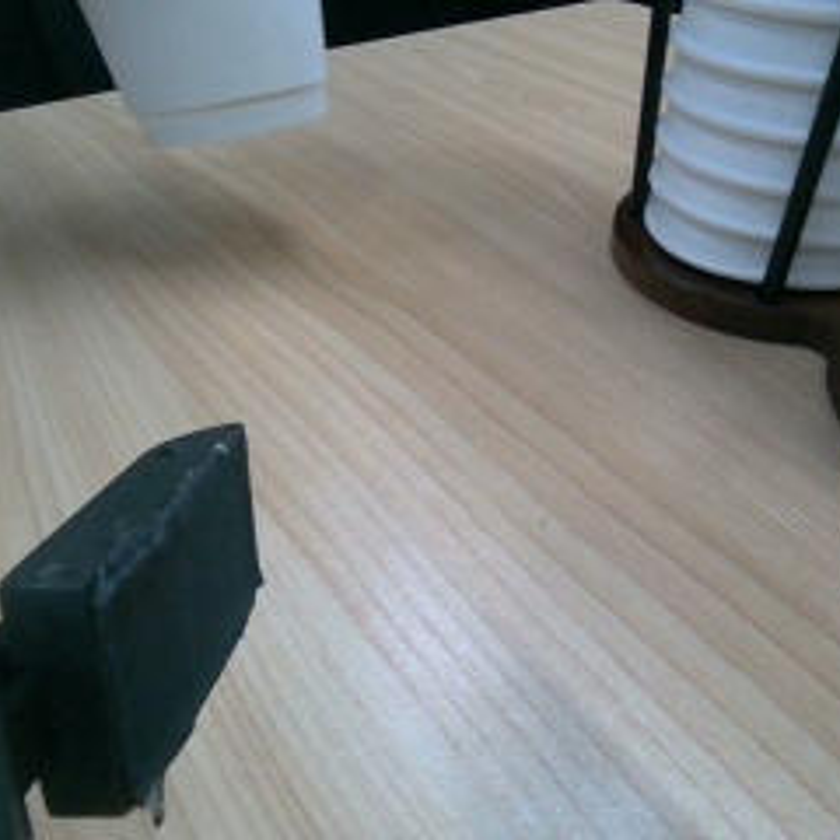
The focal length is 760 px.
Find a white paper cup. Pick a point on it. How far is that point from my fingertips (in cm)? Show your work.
Where the fingertips would meet: pixel (545, 463), depth ≈ 11.2 cm
White paper cup: pixel (215, 61), depth ≈ 22.8 cm
Ahead = object depth - fingertip depth = 22.8 - 11.2 = 11.6 cm
Right of the fingertips ≈ -9.0 cm
Down from the fingertips ≈ -11.4 cm
Straight-line distance = √(ahead² + right² + down²) = √(11.6² + (-9.0)² + (-11.4)²) = 18.6 cm
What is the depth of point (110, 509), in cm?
7.3
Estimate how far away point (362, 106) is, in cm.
39.2
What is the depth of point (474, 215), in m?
0.30
